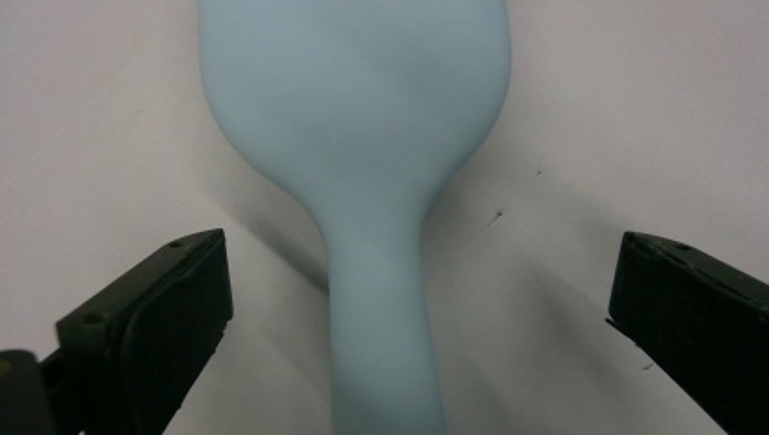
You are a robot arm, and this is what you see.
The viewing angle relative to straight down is 11°.
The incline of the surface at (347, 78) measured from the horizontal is 9°.
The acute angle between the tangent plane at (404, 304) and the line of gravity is 68°.
